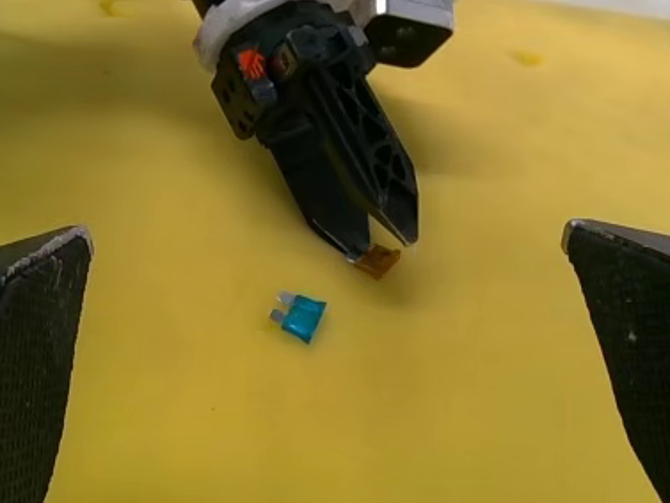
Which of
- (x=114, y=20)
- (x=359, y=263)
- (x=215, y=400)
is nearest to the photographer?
(x=215, y=400)

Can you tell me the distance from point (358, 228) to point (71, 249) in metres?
0.20

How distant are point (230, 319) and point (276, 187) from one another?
0.231 ft

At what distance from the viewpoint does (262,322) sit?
263 millimetres

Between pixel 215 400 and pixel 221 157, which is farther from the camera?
pixel 221 157

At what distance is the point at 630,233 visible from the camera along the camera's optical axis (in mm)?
95

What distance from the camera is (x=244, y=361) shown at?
0.25 metres

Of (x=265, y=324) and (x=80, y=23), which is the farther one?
(x=80, y=23)

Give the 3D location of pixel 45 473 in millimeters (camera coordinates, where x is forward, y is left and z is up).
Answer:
(85, 35, -27)

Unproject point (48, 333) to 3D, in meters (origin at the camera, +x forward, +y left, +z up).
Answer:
(0.085, 0.035, -0.010)

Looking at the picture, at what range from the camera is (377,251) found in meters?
0.29

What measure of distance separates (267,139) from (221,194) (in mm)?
32

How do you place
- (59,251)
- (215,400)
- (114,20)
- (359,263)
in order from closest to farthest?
(59,251), (215,400), (359,263), (114,20)

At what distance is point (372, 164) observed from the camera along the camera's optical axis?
0.865 feet

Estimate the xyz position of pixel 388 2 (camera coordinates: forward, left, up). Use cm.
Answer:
(29.2, -2.3, 10.5)

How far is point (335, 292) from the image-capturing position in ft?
0.92

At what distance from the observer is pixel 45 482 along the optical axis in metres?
0.09

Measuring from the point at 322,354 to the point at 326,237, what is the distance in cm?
5.4

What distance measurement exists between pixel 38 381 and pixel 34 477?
1.1 cm

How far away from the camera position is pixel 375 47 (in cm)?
31.6

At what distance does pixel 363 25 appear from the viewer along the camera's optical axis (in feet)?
0.98

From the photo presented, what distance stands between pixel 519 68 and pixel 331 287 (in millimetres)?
221

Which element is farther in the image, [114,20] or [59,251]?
[114,20]
